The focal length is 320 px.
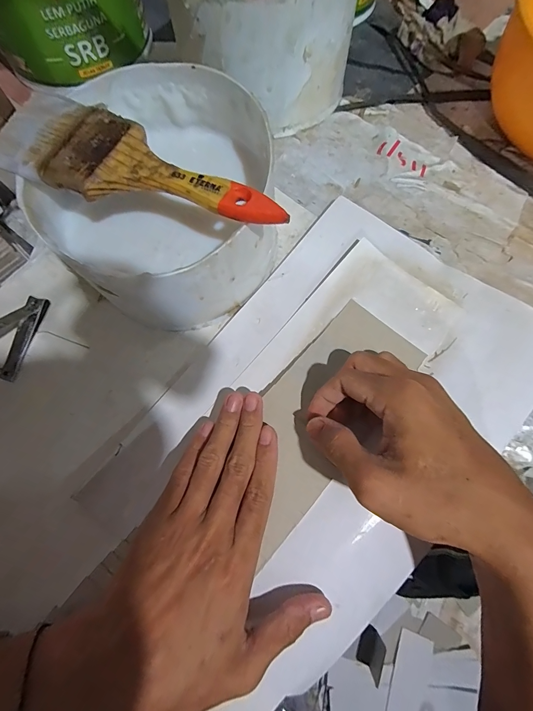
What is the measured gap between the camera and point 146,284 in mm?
213

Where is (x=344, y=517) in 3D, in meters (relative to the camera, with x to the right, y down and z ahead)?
(0.057, 0.118, 0.236)

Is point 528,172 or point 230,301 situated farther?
point 528,172

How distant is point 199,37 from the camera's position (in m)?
0.278

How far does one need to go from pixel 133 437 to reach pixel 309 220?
25.1 centimetres

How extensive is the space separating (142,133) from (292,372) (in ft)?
0.653

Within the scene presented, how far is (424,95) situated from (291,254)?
256 millimetres

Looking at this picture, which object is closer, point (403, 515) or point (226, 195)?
point (403, 515)

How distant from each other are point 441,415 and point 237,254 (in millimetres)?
161

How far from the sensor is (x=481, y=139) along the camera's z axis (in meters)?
0.345

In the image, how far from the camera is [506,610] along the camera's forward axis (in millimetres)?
168

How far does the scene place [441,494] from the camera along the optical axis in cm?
16.2

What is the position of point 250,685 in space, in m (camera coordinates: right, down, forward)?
(-0.009, 0.187, 0.184)

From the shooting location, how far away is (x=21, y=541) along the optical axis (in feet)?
0.798

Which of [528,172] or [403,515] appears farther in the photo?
[528,172]

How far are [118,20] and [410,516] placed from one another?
521 mm

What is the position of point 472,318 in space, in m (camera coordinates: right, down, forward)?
(0.168, -0.030, 0.265)

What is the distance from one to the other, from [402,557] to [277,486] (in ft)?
0.350

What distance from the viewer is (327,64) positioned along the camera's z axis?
297 millimetres

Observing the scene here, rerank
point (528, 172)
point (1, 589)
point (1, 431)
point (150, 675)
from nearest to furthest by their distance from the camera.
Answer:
point (150, 675), point (1, 589), point (1, 431), point (528, 172)

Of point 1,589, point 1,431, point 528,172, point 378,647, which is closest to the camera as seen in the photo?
point 1,589

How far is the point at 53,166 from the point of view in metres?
0.207

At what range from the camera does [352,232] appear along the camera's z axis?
29.1cm
